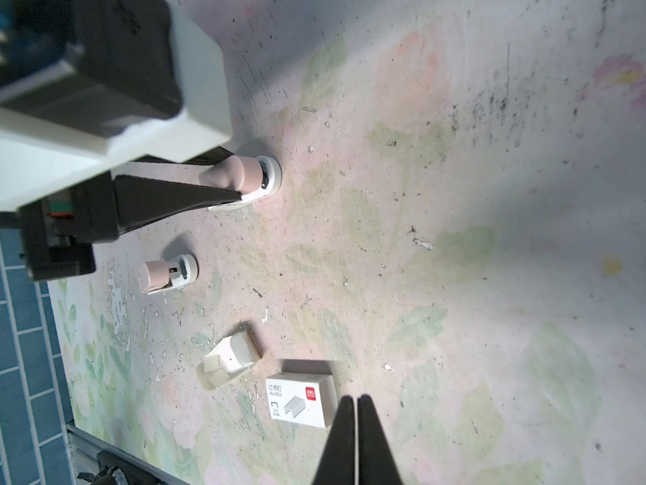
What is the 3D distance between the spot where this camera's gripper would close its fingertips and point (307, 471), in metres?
0.175

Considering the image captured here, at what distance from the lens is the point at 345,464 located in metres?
0.064

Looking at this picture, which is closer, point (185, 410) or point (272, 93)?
point (272, 93)

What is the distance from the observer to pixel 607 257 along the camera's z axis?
0.341ft

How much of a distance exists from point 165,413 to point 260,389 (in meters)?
0.200

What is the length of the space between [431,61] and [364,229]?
0.304 feet

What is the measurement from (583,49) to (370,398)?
15.7cm

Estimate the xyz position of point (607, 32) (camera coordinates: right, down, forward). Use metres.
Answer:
(0.114, -0.079, 0.101)

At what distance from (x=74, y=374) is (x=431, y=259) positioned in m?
0.726

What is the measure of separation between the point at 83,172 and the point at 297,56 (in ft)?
0.481

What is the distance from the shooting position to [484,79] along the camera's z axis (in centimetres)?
12.8

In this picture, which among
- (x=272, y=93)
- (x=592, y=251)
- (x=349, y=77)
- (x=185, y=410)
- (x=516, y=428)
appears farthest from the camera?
(x=185, y=410)

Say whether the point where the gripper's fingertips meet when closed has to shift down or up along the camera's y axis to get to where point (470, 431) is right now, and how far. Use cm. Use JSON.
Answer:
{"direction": "down", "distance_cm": 4.5}

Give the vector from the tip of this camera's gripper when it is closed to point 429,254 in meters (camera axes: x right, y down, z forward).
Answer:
(0.052, -0.048, 0.057)

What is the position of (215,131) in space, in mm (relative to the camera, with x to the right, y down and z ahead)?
(-38, -37, 105)

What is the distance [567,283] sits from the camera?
0.112 meters

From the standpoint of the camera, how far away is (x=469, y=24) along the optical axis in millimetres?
130

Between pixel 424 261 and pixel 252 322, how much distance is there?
6.32 inches

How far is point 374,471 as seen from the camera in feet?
0.203

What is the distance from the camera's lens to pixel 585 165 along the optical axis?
0.351ft

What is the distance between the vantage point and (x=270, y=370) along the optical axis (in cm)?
23.6

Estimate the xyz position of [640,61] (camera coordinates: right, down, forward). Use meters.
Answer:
(0.123, -0.066, 0.096)

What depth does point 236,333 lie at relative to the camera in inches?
9.27

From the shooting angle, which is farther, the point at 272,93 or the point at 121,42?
the point at 272,93

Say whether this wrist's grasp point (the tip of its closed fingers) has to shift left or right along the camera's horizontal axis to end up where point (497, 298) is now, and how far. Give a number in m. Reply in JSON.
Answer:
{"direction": "right", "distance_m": 0.080}

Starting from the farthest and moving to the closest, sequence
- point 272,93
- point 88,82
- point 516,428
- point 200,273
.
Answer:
point 200,273, point 272,93, point 516,428, point 88,82

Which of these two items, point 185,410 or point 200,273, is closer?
point 200,273
